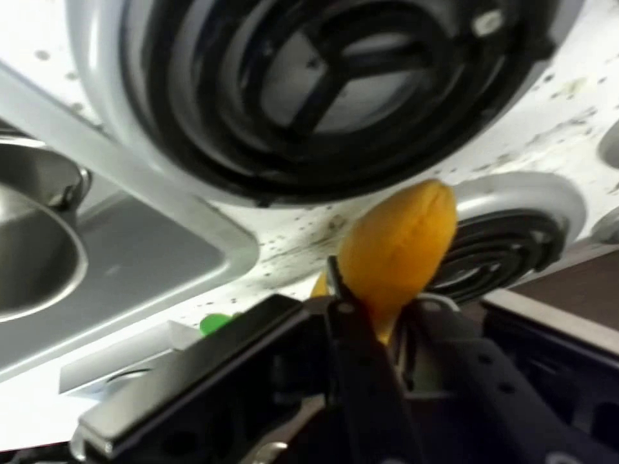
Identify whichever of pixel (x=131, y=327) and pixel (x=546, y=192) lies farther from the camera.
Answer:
pixel (x=131, y=327)
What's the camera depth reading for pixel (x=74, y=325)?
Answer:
0.241 meters
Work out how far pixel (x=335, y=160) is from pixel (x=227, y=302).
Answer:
0.129 meters
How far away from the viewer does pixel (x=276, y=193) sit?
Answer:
0.158 meters
